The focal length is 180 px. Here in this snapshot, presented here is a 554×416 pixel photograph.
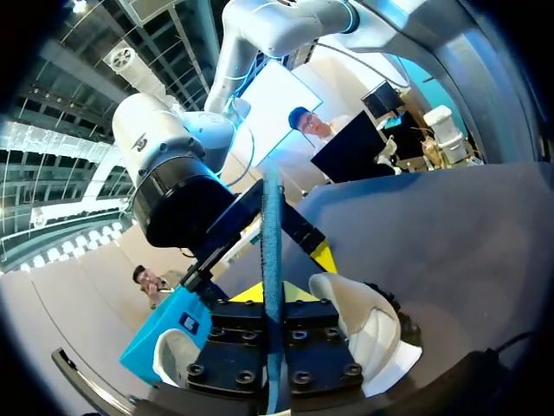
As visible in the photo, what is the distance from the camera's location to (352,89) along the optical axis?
2.03 metres

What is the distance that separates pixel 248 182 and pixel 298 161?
66.2 centimetres

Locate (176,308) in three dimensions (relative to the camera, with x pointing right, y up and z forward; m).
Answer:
(-0.260, -0.253, 0.378)

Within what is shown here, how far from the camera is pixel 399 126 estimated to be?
1.62 m

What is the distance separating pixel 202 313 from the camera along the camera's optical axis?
45.4cm

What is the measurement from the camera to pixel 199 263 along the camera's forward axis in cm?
16.2

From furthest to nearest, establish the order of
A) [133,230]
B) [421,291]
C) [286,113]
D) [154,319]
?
[133,230]
[286,113]
[154,319]
[421,291]

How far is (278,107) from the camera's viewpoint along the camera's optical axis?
1.58m

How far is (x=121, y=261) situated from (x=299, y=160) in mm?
2596

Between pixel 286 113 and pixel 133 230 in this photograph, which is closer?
pixel 286 113

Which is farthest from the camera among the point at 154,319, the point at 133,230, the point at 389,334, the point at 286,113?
the point at 133,230

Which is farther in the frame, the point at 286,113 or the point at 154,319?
the point at 286,113

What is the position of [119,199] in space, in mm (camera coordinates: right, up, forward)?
(-5796, 455, 4928)

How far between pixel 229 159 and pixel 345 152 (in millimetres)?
1735

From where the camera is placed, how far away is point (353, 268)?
0.27m

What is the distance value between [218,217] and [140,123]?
157mm

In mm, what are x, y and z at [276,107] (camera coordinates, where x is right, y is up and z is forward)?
(9, 1030, 1590)

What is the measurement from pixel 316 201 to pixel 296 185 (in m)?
1.41

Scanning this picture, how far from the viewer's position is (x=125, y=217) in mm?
5142

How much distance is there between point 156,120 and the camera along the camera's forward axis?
0.16 metres

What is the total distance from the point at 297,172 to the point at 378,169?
1280 mm

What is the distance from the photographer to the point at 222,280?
80.4 centimetres

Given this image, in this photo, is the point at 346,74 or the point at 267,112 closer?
the point at 267,112
